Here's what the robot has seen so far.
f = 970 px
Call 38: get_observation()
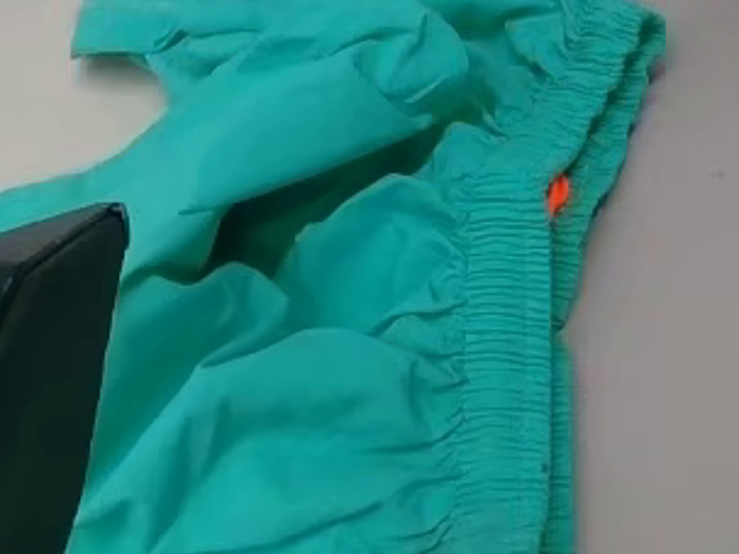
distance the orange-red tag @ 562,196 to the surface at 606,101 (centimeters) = 4.9
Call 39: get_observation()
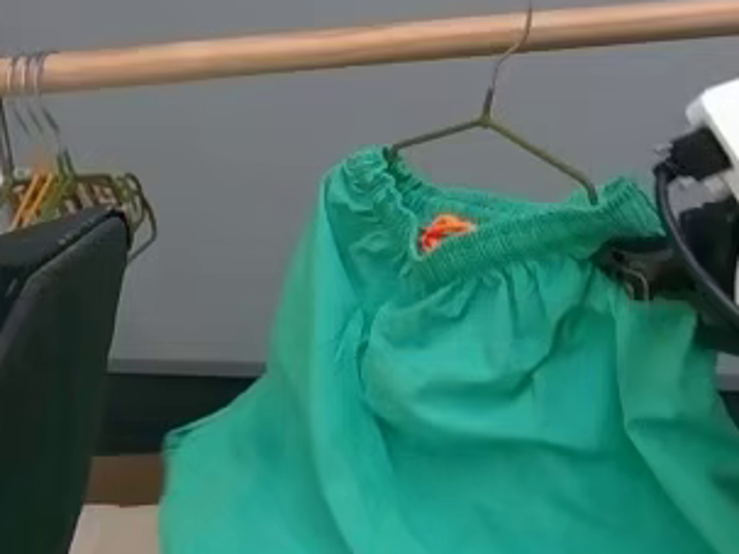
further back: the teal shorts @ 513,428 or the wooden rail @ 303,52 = wooden rail
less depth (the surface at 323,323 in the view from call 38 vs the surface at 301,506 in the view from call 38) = surface at 301,506 in the view from call 38
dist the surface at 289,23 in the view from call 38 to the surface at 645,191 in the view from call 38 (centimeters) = 13.9
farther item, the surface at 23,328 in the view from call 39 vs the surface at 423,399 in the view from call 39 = surface at 423,399 in the view from call 39
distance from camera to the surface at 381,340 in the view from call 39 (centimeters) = 56.0
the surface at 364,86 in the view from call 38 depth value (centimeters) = 30.7
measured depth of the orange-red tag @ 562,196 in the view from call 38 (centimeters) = 30.3
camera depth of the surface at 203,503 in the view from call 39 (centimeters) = 61.3
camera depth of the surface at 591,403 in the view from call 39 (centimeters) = 52.4
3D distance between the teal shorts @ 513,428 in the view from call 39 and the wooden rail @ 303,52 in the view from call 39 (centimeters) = 29.6
